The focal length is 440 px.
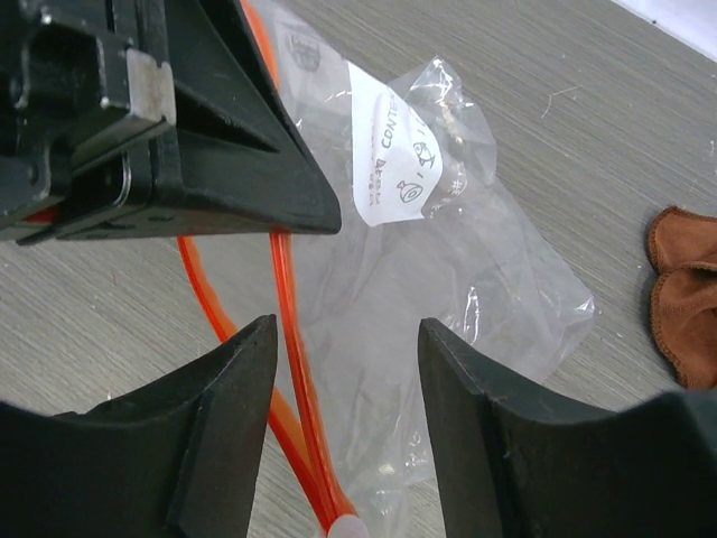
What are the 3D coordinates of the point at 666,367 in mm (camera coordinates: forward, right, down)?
(330, 237, 70)

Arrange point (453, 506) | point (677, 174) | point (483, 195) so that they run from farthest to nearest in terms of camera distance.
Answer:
point (677, 174) → point (483, 195) → point (453, 506)

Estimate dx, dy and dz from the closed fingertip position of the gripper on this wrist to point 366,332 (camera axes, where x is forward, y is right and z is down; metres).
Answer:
(0.160, 0.012, 0.023)

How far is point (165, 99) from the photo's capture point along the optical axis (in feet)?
0.224

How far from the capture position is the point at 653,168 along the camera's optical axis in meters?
0.391

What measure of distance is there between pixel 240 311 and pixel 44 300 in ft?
0.421

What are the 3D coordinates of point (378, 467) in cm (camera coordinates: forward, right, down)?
(28.2, 1.6, 12.5)

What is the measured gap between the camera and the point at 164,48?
0.079 metres

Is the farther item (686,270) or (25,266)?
(686,270)

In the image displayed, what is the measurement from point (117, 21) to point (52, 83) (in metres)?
0.018

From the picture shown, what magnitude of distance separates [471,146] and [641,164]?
160mm

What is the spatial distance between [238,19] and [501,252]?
11.02 inches

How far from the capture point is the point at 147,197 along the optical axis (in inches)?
3.15

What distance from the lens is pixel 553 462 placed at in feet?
0.172

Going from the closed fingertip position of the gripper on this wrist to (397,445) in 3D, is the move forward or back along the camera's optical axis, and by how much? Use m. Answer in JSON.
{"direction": "forward", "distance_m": 0.138}

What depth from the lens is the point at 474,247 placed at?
1.123 feet

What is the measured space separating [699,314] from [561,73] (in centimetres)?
24.6

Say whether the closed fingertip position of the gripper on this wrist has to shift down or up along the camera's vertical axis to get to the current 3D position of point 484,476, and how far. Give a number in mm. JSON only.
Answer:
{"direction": "down", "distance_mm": 18}

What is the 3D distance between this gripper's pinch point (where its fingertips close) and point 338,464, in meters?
0.166

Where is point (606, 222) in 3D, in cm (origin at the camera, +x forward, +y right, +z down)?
(36.6, 21.3, -4.3)

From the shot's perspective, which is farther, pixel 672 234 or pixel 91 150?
pixel 672 234

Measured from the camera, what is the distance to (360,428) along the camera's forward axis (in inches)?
11.35

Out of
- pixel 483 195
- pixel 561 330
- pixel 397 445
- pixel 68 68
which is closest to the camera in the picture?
pixel 68 68

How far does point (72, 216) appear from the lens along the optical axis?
0.086 metres

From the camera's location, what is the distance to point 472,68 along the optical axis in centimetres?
40.2

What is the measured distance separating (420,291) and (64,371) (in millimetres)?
243

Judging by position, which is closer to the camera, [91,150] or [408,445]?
[91,150]
